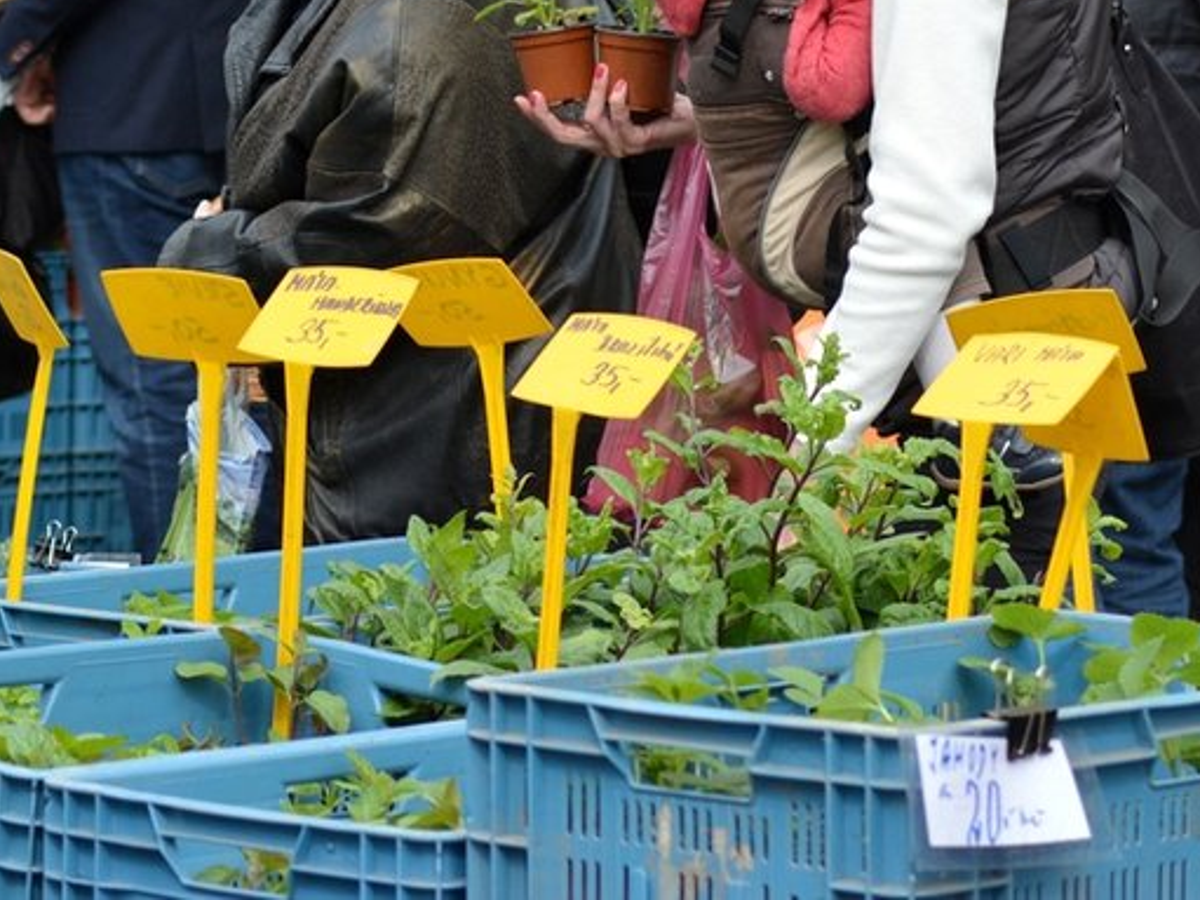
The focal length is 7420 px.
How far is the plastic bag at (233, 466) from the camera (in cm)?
887.0
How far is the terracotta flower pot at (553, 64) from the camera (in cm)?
847.8
